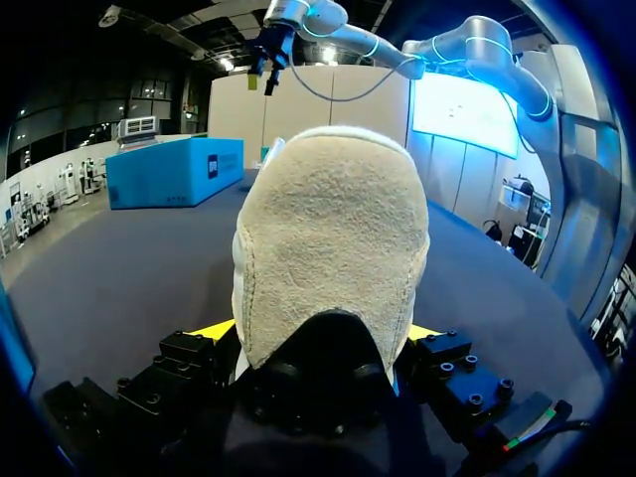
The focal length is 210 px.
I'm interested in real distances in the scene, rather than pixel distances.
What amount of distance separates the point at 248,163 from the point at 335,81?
1.401 meters

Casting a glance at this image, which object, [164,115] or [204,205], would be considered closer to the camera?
[204,205]

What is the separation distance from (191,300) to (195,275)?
0.037 meters

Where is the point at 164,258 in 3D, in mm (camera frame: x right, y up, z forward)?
(-176, -18, 198)

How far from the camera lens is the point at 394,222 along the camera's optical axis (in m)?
0.059

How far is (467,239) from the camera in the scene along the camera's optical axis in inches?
12.83

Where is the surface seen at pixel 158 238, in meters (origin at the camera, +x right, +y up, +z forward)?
(-0.226, 0.006, 0.240)

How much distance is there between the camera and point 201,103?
4.464 meters

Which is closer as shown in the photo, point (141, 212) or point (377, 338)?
point (377, 338)

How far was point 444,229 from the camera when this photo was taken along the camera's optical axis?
36.8 cm

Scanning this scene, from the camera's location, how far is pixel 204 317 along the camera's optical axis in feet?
0.446

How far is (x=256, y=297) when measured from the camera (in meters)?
0.063

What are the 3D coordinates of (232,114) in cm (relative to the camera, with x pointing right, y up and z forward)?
(-105.0, 160.4, 211.2)

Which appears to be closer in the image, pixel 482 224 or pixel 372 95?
pixel 372 95

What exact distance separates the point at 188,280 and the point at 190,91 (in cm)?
703.9

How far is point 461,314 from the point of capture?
0.152 meters

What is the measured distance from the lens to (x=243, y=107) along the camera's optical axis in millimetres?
2068

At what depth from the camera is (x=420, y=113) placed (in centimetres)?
149.3

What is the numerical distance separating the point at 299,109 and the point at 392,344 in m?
2.462

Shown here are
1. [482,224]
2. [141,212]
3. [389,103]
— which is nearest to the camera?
[141,212]

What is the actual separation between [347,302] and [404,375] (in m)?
0.052

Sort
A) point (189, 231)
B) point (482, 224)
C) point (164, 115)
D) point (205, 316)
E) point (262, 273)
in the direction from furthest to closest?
point (164, 115) → point (482, 224) → point (189, 231) → point (205, 316) → point (262, 273)

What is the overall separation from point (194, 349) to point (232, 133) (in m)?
2.771
